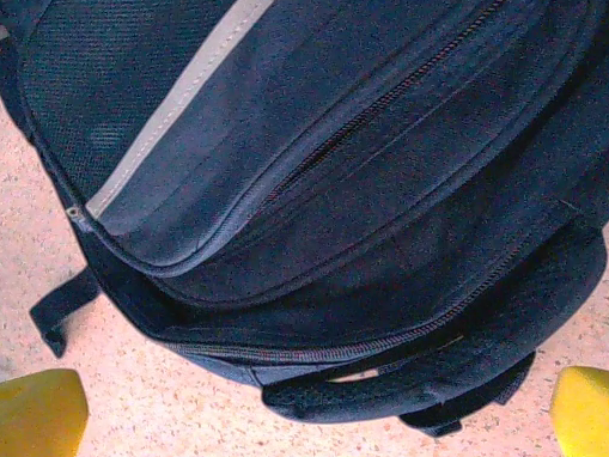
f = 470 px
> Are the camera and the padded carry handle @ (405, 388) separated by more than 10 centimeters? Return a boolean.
true
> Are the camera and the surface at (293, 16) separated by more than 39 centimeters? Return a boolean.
false
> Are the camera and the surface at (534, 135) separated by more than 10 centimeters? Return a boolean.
true
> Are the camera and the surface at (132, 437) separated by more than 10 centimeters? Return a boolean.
true
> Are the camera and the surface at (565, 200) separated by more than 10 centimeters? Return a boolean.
true
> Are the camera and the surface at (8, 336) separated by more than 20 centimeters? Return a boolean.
true
